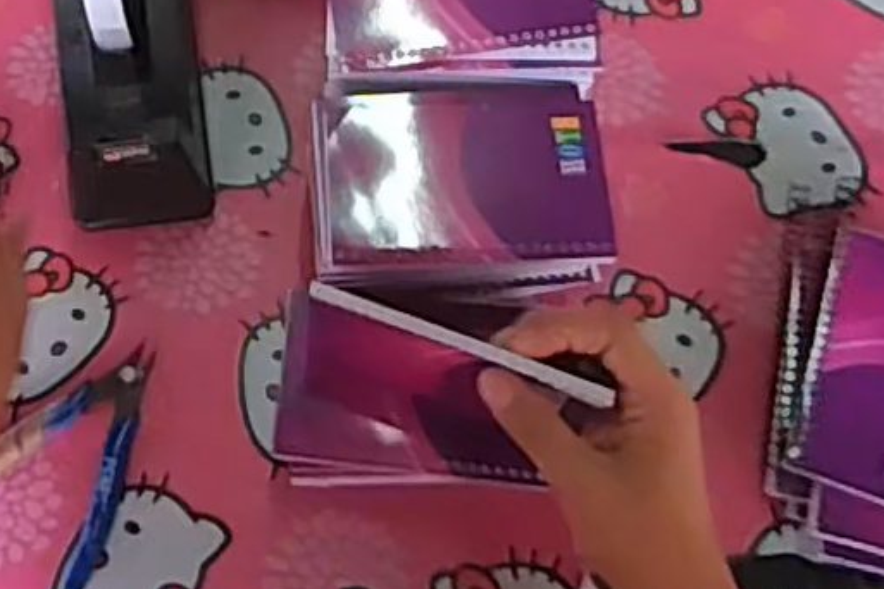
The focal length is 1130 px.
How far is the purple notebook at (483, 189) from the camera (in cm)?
53.6
